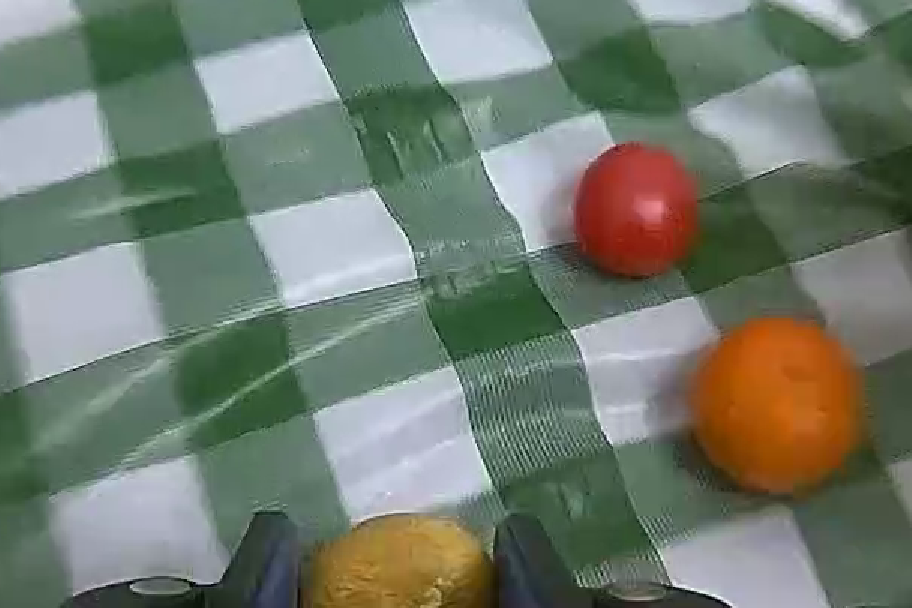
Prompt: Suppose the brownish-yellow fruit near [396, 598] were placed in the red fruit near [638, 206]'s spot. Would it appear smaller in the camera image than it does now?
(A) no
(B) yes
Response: B

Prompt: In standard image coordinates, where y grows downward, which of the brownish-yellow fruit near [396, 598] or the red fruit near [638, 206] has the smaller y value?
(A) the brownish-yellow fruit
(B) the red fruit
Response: B

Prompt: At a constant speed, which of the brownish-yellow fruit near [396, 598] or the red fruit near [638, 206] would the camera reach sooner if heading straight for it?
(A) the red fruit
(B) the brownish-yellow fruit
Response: B

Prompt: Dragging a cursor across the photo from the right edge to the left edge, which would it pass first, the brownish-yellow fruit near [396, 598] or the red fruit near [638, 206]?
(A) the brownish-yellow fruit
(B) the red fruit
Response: B

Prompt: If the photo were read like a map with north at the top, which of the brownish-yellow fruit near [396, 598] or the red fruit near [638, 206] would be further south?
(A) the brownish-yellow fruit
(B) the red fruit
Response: A

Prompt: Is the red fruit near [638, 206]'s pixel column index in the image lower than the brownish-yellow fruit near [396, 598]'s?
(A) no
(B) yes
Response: A

